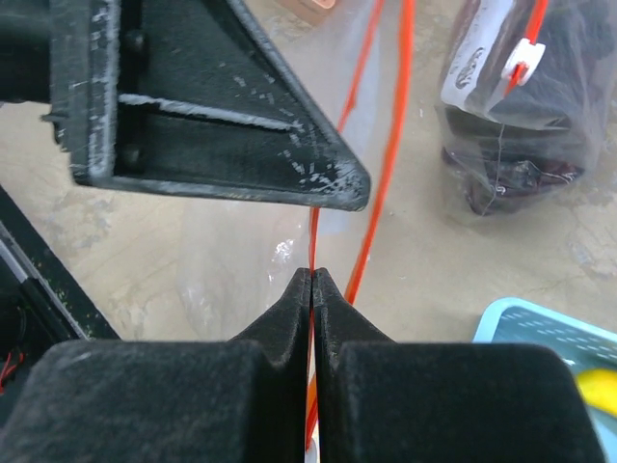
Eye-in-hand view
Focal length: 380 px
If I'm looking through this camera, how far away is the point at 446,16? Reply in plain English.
Depth: 40.2 centimetres.
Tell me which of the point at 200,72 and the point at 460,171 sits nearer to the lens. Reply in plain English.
It's the point at 200,72.
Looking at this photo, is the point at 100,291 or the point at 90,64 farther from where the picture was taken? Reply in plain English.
That's the point at 100,291.
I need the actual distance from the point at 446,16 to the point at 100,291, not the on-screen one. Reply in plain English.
Estimated: 47.3 centimetres.
